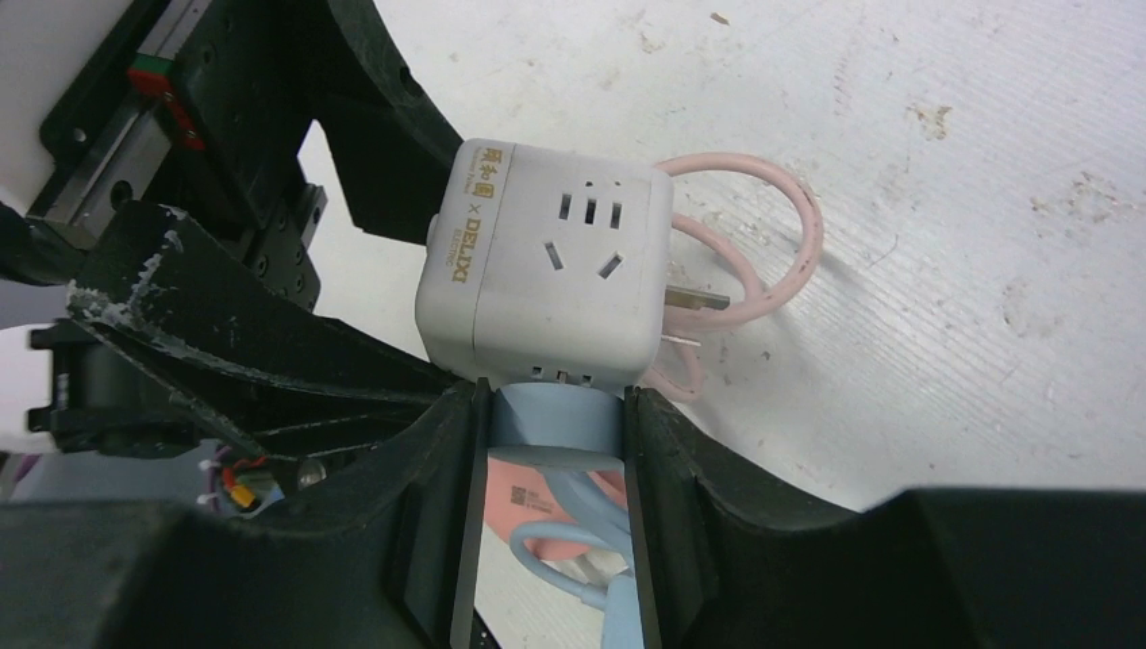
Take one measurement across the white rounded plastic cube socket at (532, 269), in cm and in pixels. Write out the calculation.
Actual size: about 5.6 cm
Opposite edges: (429, 253), (664, 291)
Size in the image = sqrt((664 - 429)^2 + (291 - 253)^2) = 238 px
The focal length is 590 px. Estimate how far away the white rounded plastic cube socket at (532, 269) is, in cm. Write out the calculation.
Distance = focal length * actual size / size in the image = 590 * 5.6 / 238 = 13.9 cm
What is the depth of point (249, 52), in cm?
13.1
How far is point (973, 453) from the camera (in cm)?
23.6
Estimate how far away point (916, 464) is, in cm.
24.5
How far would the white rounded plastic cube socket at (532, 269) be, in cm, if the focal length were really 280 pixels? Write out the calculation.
Distance = focal length * actual size / size in the image = 280 * 5.6 / 238 = 6.6 cm
